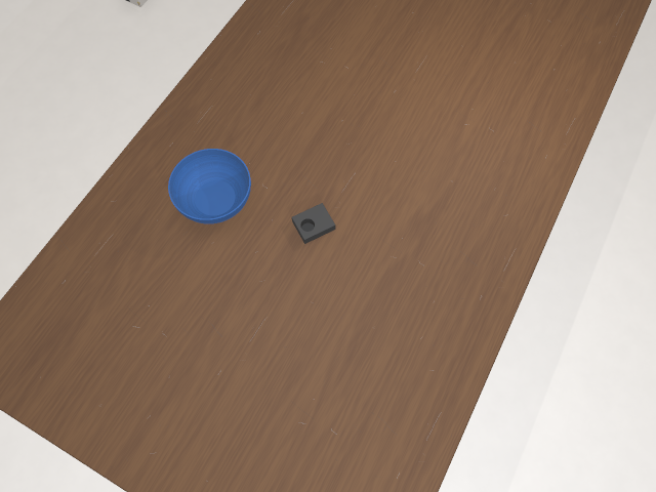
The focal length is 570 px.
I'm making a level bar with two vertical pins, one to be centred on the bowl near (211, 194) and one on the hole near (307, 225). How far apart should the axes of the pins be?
19.1 cm
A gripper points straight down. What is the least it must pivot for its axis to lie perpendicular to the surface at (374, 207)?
0 deg
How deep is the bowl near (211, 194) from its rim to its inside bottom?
5.6 cm
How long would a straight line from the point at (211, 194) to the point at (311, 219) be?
20.2 cm
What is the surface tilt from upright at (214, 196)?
90 deg
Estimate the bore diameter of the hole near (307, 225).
2.6 cm
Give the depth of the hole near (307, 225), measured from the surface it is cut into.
1.8 cm
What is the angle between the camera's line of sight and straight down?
24 deg
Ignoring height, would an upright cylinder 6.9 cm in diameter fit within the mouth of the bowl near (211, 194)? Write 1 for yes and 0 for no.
1
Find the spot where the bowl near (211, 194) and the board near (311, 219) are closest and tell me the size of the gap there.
8.6 cm
